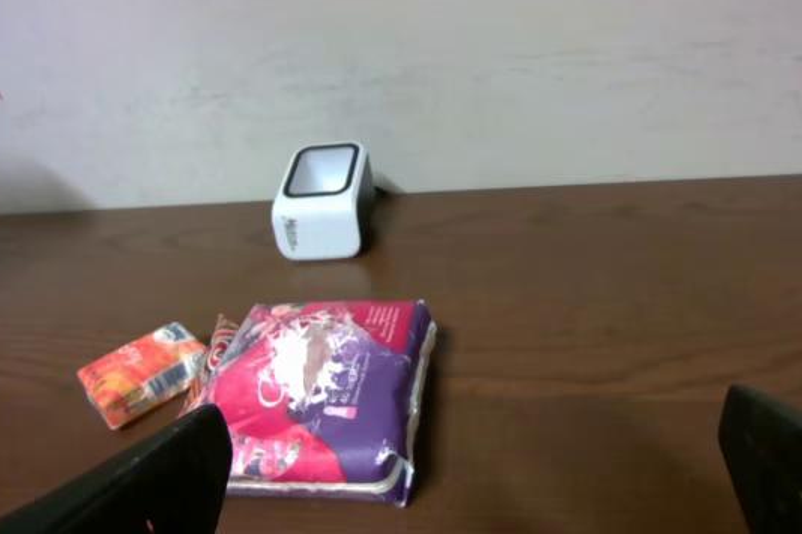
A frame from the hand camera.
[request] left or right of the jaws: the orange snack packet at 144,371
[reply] I'm going with left.
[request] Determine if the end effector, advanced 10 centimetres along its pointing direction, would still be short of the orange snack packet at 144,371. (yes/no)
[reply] Yes.
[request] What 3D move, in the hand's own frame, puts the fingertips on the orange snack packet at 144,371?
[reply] You'd move 21.8 centimetres left, 13.3 centimetres down and 19.5 centimetres forward.
